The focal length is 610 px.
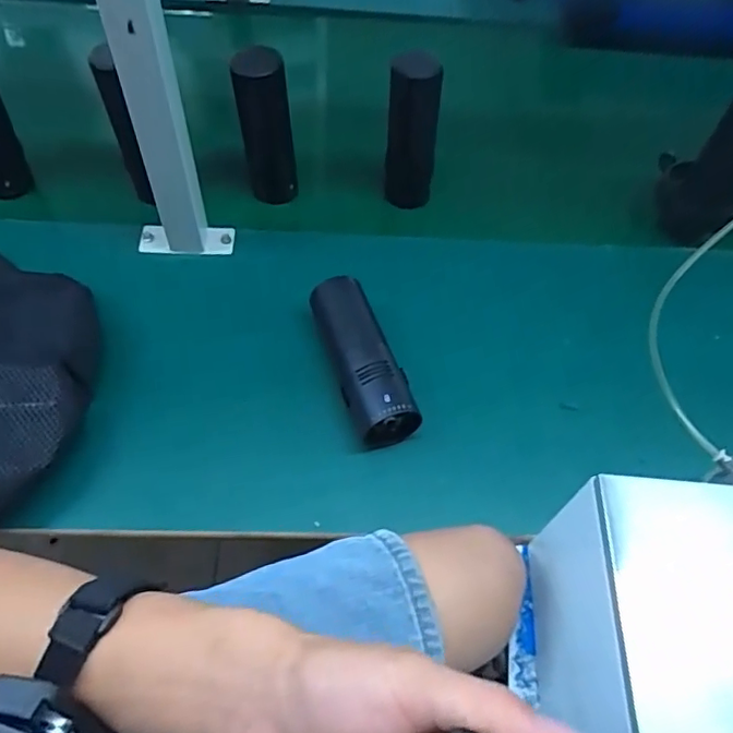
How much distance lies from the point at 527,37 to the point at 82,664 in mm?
1195

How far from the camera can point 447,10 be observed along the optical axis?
115.3 cm

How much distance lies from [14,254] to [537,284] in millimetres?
569

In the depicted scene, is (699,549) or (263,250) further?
(263,250)

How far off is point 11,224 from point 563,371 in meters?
0.62

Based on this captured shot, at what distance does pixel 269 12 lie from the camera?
3.368 ft

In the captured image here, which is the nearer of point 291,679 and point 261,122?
point 291,679

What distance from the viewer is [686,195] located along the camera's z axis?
699 millimetres

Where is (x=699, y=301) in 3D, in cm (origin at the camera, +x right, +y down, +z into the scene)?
(35.3, -6.9, 64.3)

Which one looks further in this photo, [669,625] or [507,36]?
[507,36]

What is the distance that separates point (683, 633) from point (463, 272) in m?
0.38

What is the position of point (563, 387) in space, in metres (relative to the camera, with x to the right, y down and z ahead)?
(0.195, 0.021, 0.602)

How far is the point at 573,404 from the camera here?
59.3 cm

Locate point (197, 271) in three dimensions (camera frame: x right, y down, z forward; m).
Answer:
(-0.184, -0.104, 0.662)

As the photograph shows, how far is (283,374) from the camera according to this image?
62.7cm

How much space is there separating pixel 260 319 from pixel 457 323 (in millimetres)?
210

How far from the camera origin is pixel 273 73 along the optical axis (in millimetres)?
591

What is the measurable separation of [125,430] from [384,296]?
0.955ft

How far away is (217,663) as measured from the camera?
23.9 cm

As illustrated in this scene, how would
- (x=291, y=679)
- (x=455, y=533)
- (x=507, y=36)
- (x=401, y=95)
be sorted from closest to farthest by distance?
(x=291, y=679), (x=455, y=533), (x=401, y=95), (x=507, y=36)

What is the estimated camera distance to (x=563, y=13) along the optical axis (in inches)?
40.71

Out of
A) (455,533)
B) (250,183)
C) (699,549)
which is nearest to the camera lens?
(699,549)

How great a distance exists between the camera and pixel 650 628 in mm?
386
